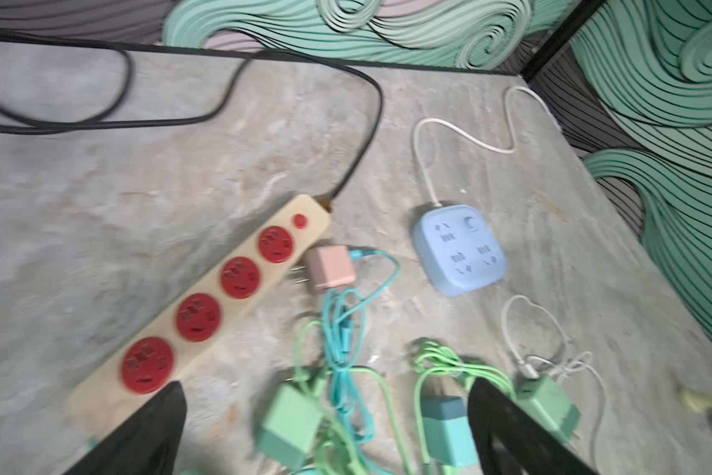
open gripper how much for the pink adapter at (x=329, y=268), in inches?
The pink adapter at (x=329, y=268) measures 1.8 in across.
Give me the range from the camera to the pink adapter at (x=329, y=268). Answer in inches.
The range from the camera to the pink adapter at (x=329, y=268) is 11.2 in.
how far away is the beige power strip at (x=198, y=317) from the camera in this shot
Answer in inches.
Looking through the camera, the beige power strip at (x=198, y=317) is about 9.2 in away.
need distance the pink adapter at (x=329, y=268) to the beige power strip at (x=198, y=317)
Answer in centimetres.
Between the pink adapter at (x=329, y=268) and the beige power strip at (x=198, y=317), the distance is 12.3 cm.
